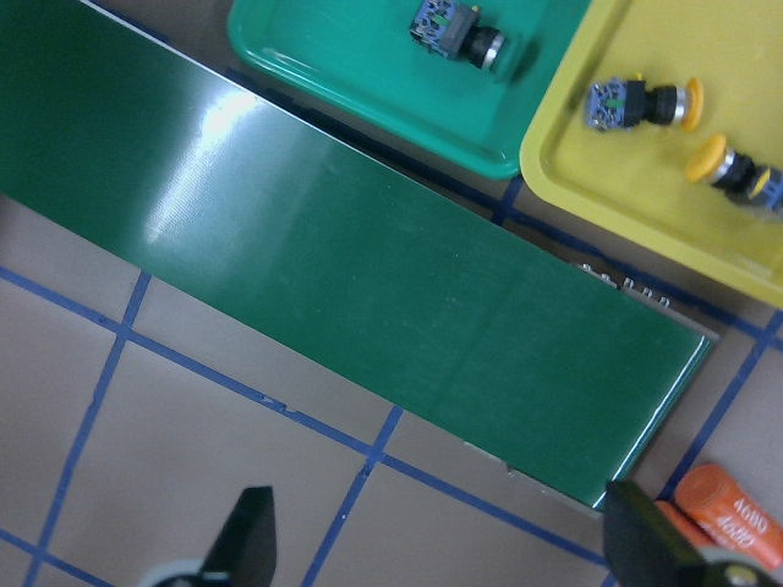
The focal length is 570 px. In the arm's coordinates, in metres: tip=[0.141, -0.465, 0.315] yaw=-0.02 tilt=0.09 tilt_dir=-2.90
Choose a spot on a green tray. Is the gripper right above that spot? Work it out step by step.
Green tray: pixel (349, 51)
Going straight down, the gripper lands at: (440, 334)
Error right in the image ≈ -0.070 m
Error up in the image ≈ 0.215 m
Image right, in the arm's axes = (cos(yaw), sin(yaw)) = (cos(-0.02), sin(-0.02)) = (1.000, -0.020)
Image up, in the arm's axes = (-sin(yaw), cos(yaw)) = (0.020, 1.000)
Move = error right × image right + error up × image up = -0.070 × (1.000, -0.020) + 0.215 × (0.020, 1.000) = (-0.066, 0.216) m
Target = tip + move = (0.141, -0.465) + (-0.066, 0.216) = (0.075, -0.249) m
Length of the move = √((-0.066)² + 0.216²) = 0.226 m
Lined up (within 0.02 m)? 0.226 ≥ 0.02, so no
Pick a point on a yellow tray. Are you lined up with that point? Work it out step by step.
Yellow tray: pixel (620, 180)
Going straight down, the gripper lands at: (440, 334)
Error right in the image ≈ 0.143 m
Error up in the image ≈ 0.112 m
Image right, in the arm's axes = (cos(yaw), sin(yaw)) = (cos(-0.02), sin(-0.02)) = (1.000, -0.020)
Image up, in the arm's axes = (-sin(yaw), cos(yaw)) = (0.020, 1.000)
Move = error right × image right + error up × image up = 0.143 × (1.000, -0.020) + 0.112 × (0.020, 1.000) = (0.145, 0.109) m
Target = tip + move = (0.141, -0.465) + (0.145, 0.109) = (0.286, -0.356) m
Length of the move = √(0.145² + 0.109²) = 0.181 m
Lined up (within 0.02 m)? 0.181 ≥ 0.02, so no
